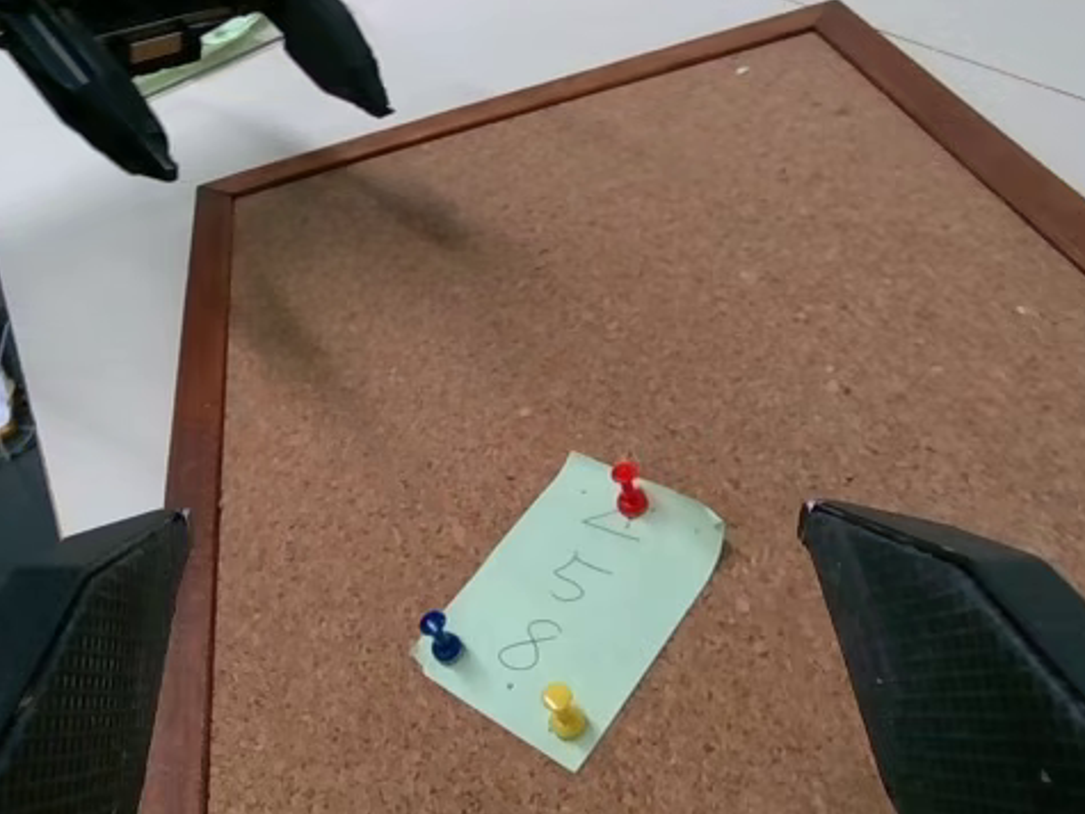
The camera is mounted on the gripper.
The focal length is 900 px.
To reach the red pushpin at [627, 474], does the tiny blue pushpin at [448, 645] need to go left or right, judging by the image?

right

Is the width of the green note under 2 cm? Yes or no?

no

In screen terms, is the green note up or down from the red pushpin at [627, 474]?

down

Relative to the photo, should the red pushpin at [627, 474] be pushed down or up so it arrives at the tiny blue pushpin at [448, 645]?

down

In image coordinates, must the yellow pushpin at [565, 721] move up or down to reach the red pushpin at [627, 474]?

up

